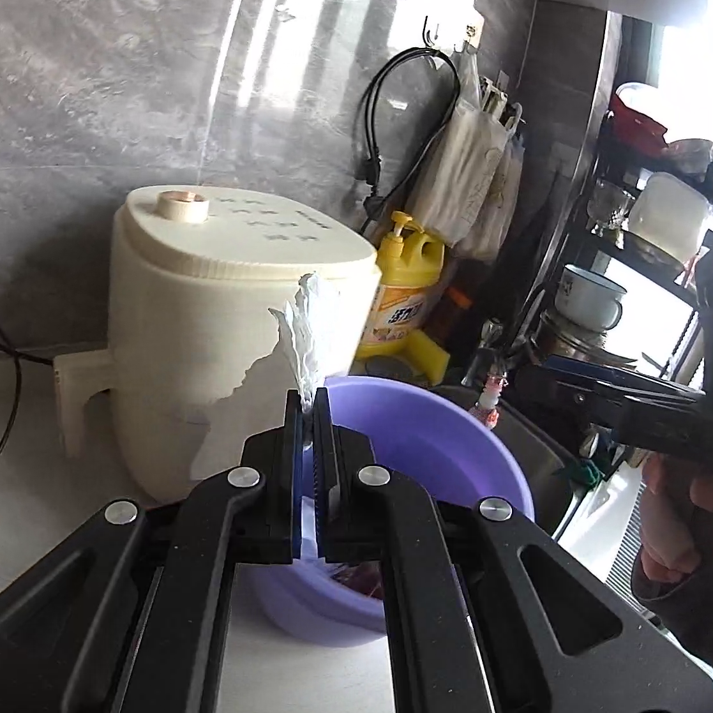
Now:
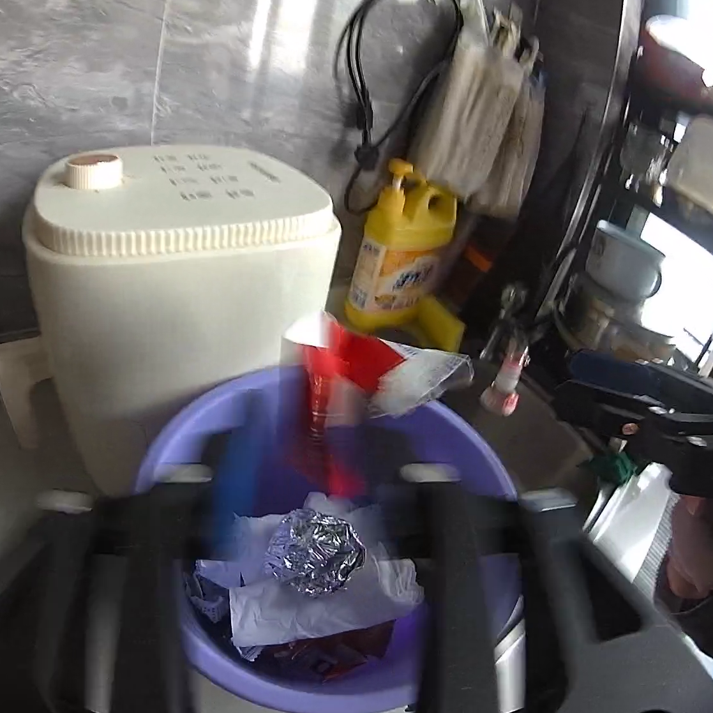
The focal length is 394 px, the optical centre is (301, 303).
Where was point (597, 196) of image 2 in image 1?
[566, 242]
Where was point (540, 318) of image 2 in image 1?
[514, 349]
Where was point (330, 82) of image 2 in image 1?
[348, 139]
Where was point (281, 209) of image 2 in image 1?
[343, 253]
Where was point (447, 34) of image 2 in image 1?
[445, 99]
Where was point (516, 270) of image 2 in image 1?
[492, 307]
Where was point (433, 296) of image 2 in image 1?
[420, 330]
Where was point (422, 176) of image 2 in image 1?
[418, 225]
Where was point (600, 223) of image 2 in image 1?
[568, 266]
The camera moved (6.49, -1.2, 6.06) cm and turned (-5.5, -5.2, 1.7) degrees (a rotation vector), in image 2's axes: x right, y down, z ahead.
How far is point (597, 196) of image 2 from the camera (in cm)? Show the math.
Match in image 1: (566, 242)
Lens distortion: too large to triangulate
Depth by eye ≈ 50.2 cm
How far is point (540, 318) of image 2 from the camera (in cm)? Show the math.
Match in image 1: (514, 349)
Lens distortion: too large to triangulate
Depth by eye ≈ 57.7 cm
